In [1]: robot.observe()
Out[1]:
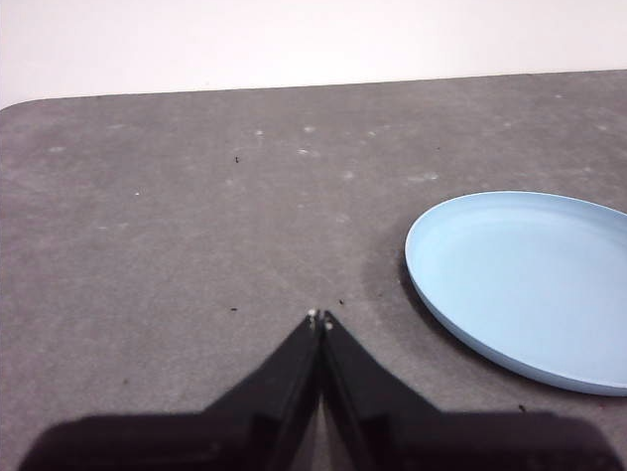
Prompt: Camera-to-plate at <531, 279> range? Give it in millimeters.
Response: 316 millimeters

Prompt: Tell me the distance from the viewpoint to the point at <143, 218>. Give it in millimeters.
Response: 399 millimeters

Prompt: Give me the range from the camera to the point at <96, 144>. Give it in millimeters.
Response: 539 millimeters

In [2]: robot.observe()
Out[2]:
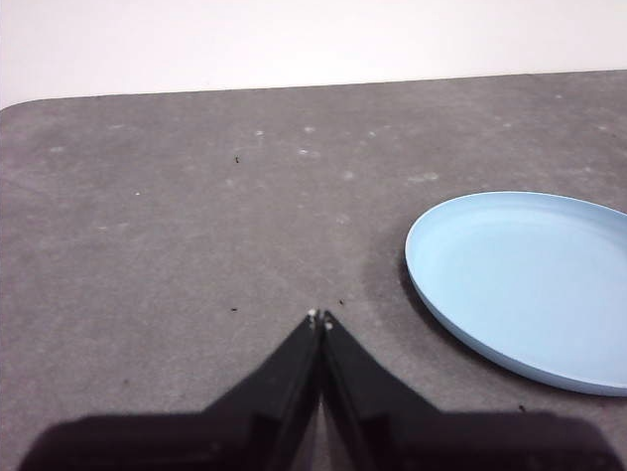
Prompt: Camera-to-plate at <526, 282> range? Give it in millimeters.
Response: 314 millimeters

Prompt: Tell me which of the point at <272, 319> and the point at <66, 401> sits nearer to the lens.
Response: the point at <66, 401>

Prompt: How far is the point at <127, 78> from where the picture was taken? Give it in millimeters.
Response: 693 millimeters

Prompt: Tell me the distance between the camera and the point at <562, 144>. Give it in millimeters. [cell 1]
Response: 526 millimeters

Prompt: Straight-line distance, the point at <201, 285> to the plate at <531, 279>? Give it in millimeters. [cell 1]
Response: 233 millimeters

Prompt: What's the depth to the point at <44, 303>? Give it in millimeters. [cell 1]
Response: 307 millimeters

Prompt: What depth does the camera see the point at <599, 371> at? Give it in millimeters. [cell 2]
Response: 249 millimeters

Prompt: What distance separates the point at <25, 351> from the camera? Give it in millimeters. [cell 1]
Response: 273 millimeters

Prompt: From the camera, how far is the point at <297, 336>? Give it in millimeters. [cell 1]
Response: 112 millimeters

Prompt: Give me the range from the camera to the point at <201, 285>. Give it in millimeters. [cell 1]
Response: 321 millimeters

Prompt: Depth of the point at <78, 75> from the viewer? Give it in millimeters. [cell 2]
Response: 679 millimeters

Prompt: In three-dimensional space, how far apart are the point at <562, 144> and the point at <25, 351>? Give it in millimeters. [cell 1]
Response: 557 millimeters

